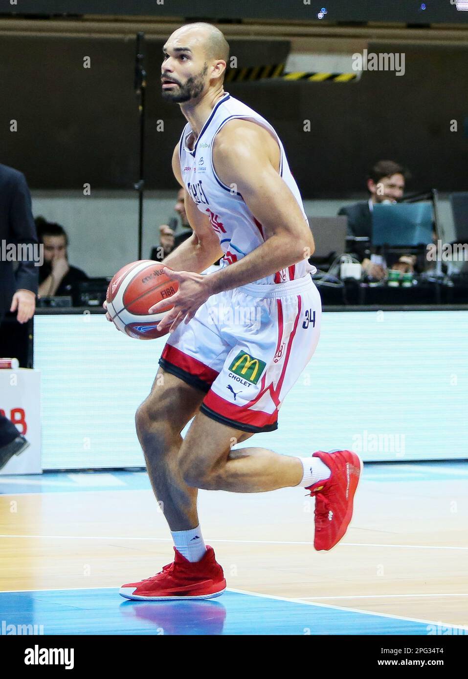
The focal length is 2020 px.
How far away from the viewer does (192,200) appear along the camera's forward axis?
7.03 meters

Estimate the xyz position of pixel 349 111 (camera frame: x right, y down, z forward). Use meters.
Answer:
(1.39, -2.74, 24.28)

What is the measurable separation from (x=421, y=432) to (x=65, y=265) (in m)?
4.52

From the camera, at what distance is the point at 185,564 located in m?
7.05

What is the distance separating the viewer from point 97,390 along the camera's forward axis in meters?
13.2

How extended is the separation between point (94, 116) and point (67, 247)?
155cm

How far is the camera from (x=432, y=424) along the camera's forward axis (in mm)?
14047

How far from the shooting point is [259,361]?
665 cm

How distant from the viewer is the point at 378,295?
14.3m

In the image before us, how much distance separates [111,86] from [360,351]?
395 inches

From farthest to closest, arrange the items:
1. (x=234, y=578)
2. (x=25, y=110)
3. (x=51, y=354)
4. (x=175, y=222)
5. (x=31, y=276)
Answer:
(x=25, y=110) → (x=175, y=222) → (x=51, y=354) → (x=31, y=276) → (x=234, y=578)

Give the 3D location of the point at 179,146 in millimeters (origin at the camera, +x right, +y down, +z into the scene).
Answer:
(-191, -671, 7020)

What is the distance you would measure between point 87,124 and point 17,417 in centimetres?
1079

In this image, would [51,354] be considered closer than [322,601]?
No

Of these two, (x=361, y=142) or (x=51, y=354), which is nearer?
(x=51, y=354)

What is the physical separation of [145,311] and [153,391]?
273mm

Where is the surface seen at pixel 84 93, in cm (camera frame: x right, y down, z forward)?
(-171, -281, 2300)

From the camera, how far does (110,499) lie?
11637 millimetres

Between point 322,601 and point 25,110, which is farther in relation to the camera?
point 25,110

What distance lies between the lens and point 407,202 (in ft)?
51.6

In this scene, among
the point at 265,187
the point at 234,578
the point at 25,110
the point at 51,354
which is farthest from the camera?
the point at 25,110

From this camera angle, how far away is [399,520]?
34.0ft

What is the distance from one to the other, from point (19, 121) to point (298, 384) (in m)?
9.98
